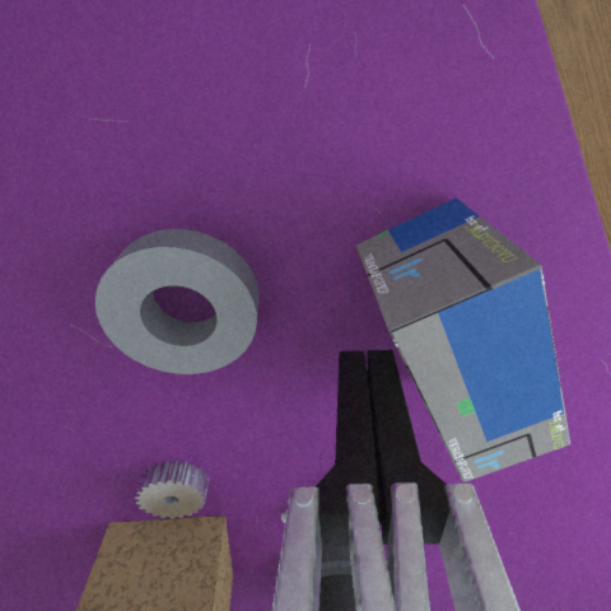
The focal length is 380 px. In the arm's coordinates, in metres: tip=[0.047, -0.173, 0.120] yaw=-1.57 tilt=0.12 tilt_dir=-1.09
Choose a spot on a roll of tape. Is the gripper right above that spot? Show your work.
Roll of tape: pixel (164, 331)
Spot straight below the gripper: (348, 302)
Gap right in the picture ≈ -0.088 m
Gap up in the picture ≈ 0.000 m
Picture right, in the arm's axes = (cos(yaw), sin(yaw)) = (cos(-1.57), sin(-1.57)) = (0.001, -1.000)
Picture up, in the arm's axes = (-sin(yaw), cos(yaw)) = (1.000, 0.001)
Move = gap right * picture right + gap up * picture up = -0.088 * (0.001, -1.000) + 0.000 * (1.000, 0.001) = (0.000, 0.088) m
Goal = tip + move = (0.047, -0.173) + (0.000, 0.088) = (0.047, -0.085) m
Length of the move = sqrt(0.000^2 + 0.088^2) = 0.088 m
Lined up (within 0.02 m)? 0.088 >= 0.02, so no
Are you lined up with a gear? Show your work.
Gear: pixel (172, 489)
Spot straight below the gripper: (348, 302)
Gap right in the picture ≈ -0.114 m
Gap up in the picture ≈ -0.119 m
Picture right, in the arm's axes = (cos(yaw), sin(yaw)) = (cos(-1.57), sin(-1.57)) = (0.001, -1.000)
Picture up, in the arm's axes = (-sin(yaw), cos(yaw)) = (1.000, 0.001)
Move = gap right * picture right + gap up * picture up = -0.114 * (0.001, -1.000) + (-0.119) * (1.000, 0.001) = (-0.119, 0.114) m
Goal = tip + move = (0.047, -0.173) + (-0.119, 0.114) = (-0.072, -0.059) m
Length of the move = sqrt((-0.119)^2 + 0.114^2) = 0.165 m
Lined up (within 0.02 m)? 0.165 >= 0.02, so no
